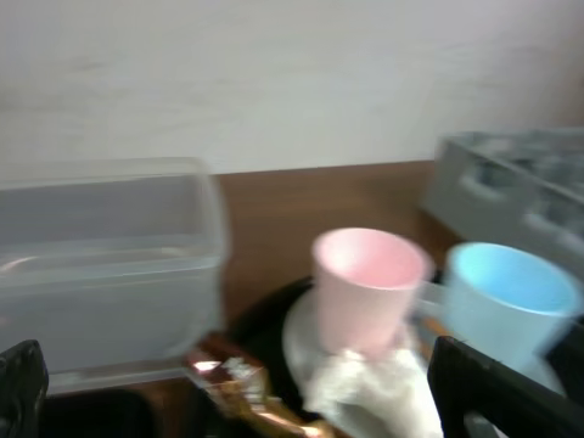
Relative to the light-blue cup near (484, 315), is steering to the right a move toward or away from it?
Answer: toward
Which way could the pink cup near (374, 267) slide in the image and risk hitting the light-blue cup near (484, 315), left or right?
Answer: right
